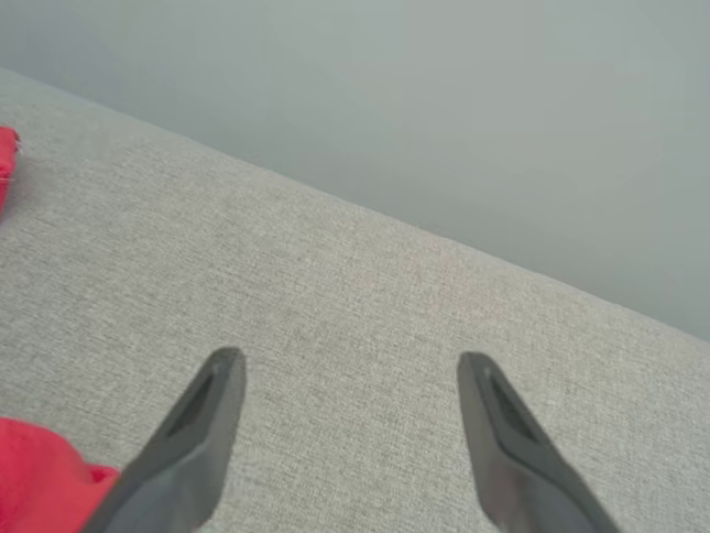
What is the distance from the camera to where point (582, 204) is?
1.452 feet

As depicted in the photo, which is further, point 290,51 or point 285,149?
point 285,149

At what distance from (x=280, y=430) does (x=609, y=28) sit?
32.1 cm

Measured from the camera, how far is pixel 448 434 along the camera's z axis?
8.77 inches

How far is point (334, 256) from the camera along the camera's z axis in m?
0.28

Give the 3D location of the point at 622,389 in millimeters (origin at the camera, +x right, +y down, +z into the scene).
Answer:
(132, 61, 269)

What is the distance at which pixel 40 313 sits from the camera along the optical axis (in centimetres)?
20.9

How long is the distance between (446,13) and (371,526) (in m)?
0.33

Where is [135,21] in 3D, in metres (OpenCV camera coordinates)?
(-0.191, -0.212, 0.479)

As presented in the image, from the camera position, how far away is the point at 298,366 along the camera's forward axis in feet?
0.74

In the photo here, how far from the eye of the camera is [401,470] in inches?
8.12

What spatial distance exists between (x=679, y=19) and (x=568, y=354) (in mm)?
219

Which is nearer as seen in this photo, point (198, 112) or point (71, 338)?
point (71, 338)

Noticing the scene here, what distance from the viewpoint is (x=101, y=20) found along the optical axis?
0.49 meters

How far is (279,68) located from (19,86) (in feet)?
0.67

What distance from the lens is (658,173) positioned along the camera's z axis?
1.332ft

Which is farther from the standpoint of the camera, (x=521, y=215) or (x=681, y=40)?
(x=521, y=215)

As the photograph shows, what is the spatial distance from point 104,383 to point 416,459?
124 mm

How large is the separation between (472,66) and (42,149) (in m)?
0.29

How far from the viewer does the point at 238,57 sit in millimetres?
465

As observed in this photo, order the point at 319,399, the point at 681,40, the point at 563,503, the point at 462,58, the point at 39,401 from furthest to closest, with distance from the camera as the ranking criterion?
the point at 462,58
the point at 681,40
the point at 319,399
the point at 39,401
the point at 563,503

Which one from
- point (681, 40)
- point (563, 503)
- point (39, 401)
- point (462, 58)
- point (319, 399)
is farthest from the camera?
point (462, 58)

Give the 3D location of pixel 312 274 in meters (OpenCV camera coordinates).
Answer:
(-0.021, 0.004, 0.263)
